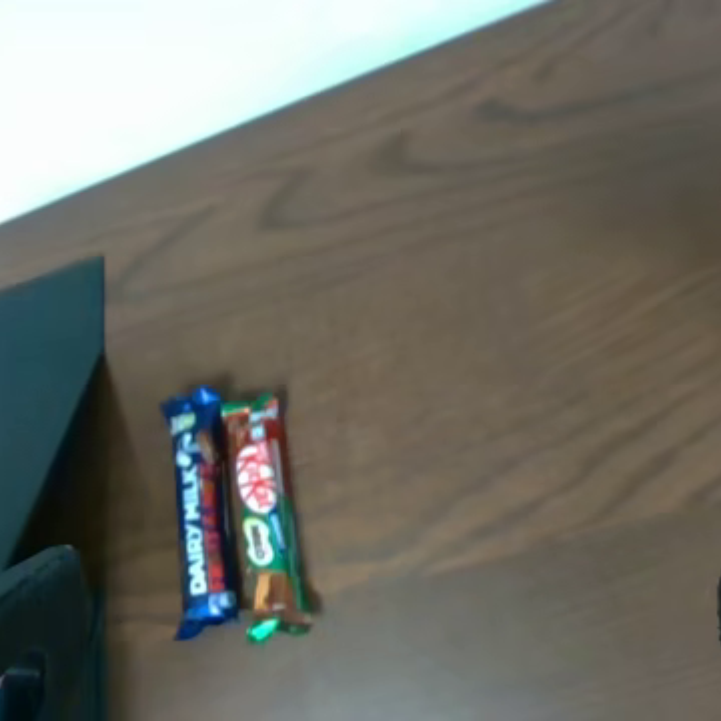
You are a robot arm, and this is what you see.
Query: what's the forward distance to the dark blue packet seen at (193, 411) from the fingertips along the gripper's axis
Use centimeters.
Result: The along-axis distance from the fingertips to the dark blue packet seen at (193, 411) works out to 28.7 cm.
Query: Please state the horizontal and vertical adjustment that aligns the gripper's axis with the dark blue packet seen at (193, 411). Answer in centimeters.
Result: The sideways and vertical offset from the gripper's axis to the dark blue packet seen at (193, 411) is 12.9 cm left and 13.1 cm down.
